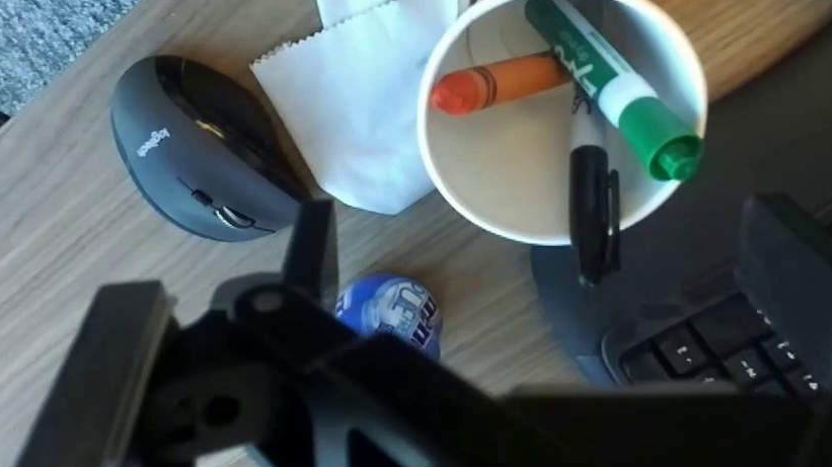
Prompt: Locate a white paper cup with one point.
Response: column 469, row 198

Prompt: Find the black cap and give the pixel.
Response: column 592, row 207

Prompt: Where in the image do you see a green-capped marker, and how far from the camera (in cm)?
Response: column 601, row 66, 25 cm

